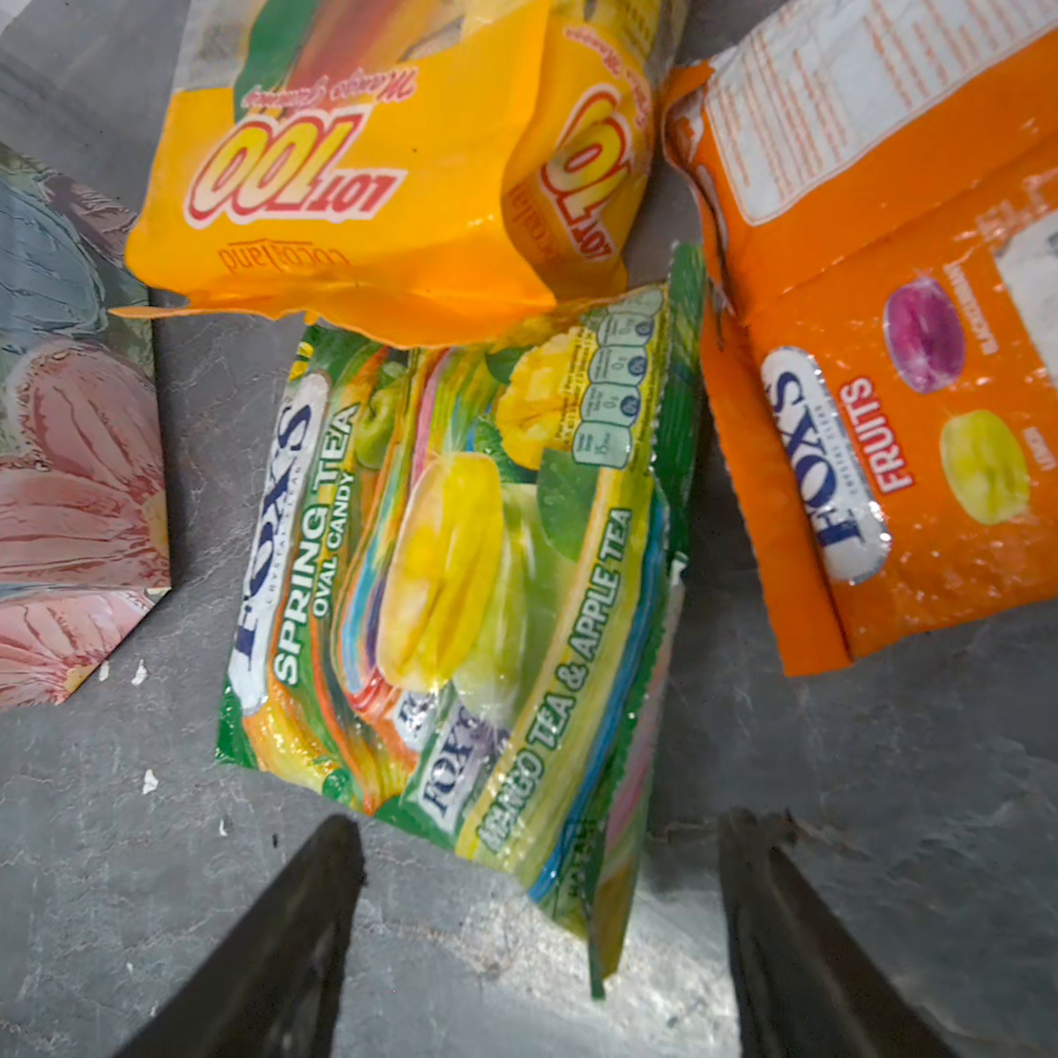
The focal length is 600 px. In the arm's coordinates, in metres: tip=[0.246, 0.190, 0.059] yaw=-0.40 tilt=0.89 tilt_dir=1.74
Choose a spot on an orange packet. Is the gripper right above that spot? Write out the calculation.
Orange packet: at (947, 413)
Spot straight below the gripper: (598, 817)
Offset right in the picture ≈ 0.065 m
Offset up in the picture ≈ 0.065 m
Picture right, in the arm's axes = (cos(yaw), sin(yaw)) = (cos(-0.40), sin(-0.40)) = (0.921, -0.389)
Picture up, in the arm's axes = (-sin(yaw), cos(yaw)) = (0.389, 0.921)
Move = offset right × picture right + offset up × picture up = 0.065 × (0.921, -0.389) + 0.065 × (0.389, 0.921) = (0.085, 0.035) m
New position = tip + move = (0.246, 0.190) + (0.085, 0.035) = (0.331, 0.225) m
Distance to move = √(0.085² + 0.035²) = 0.092 m
Lined up (within 0.02 m)? 0.092 ≥ 0.02, so no
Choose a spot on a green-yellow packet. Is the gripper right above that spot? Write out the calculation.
Green-yellow packet: at (460, 567)
Spot straight below the gripper: (598, 817)
Offset right in the picture ≈ -0.027 m
Offset up in the picture ≈ 0.046 m
Picture right, in the arm's axes = (cos(yaw), sin(yaw)) = (cos(-0.40), sin(-0.40)) = (0.921, -0.389)
Picture up, in the arm's axes = (-sin(yaw), cos(yaw)) = (0.389, 0.921)
Move = offset right × picture right + offset up × picture up = -0.027 × (0.921, -0.389) + 0.046 × (0.389, 0.921) = (-0.007, 0.053) m
New position = tip + move = (0.246, 0.190) + (-0.007, 0.053) = (0.239, 0.243) m
Distance to move = √((-0.007)² + 0.053²) = 0.053 m
Lined up (within 0.02 m)? 0.053 ≥ 0.02, so no
